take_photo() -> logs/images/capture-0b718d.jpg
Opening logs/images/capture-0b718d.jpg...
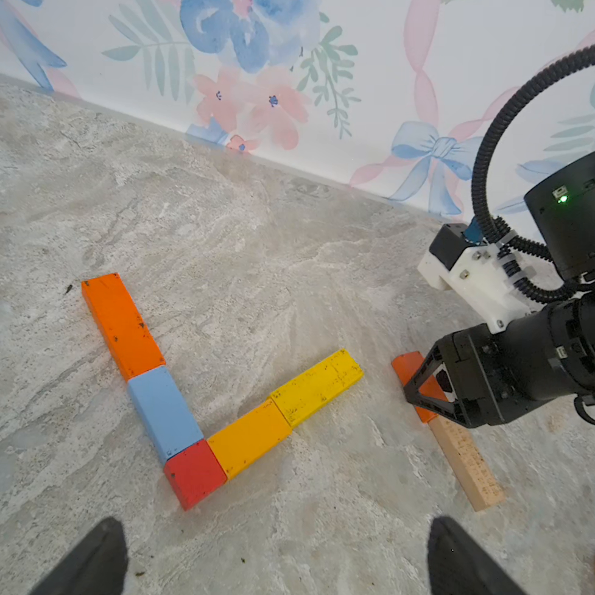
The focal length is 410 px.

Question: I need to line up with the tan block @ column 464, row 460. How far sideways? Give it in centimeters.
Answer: 15.6 cm to the right to line up with the tan block @ column 464, row 460.

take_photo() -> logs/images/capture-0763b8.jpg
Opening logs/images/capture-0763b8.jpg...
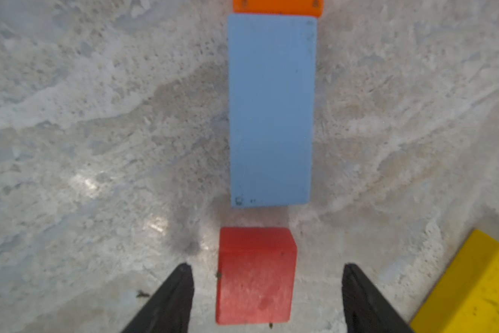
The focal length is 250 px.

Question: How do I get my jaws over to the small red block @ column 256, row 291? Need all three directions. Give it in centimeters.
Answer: 0.5 cm to the left, 0.8 cm down and 0.2 cm back.

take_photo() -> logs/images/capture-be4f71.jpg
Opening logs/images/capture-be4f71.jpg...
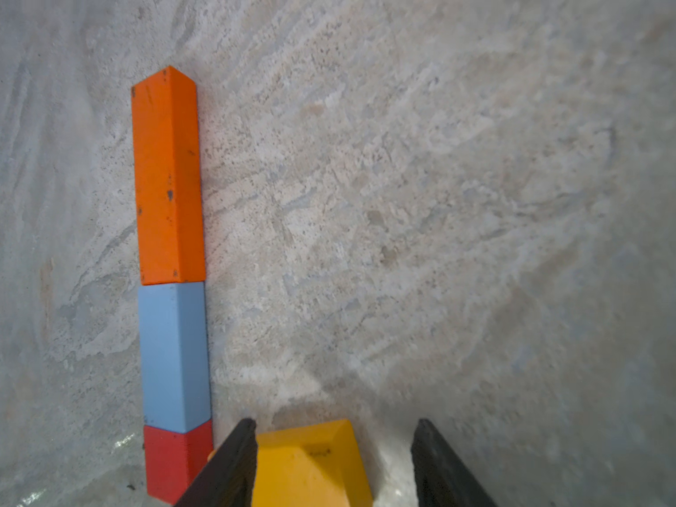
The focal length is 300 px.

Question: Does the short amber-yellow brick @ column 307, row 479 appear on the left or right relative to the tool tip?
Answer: Left, as far as I can tell.

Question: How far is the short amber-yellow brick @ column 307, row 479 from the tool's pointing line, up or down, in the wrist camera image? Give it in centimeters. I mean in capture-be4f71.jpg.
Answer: Jog 1.5 cm down.

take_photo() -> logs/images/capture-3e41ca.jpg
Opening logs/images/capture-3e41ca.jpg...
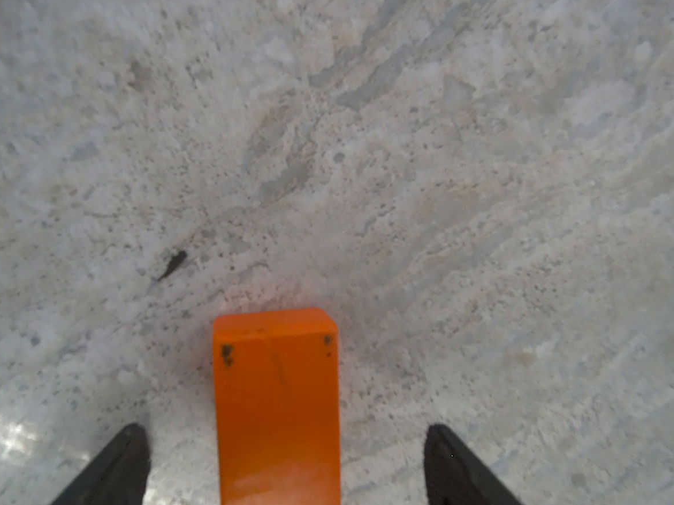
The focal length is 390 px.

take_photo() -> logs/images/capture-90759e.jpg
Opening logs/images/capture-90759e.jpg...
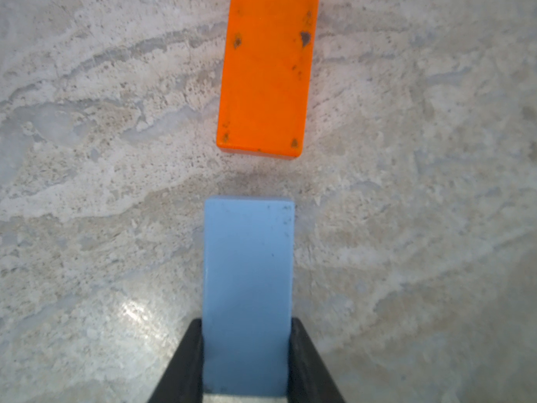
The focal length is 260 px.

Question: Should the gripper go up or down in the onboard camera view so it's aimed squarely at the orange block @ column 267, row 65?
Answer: Up, as the camera sees it.

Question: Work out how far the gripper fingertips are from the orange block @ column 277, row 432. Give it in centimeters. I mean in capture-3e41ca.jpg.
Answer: Approximately 0.9 cm.

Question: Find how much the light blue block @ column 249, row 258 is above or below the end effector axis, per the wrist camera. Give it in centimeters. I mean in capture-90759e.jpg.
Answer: 3.0 cm up in the wrist view.

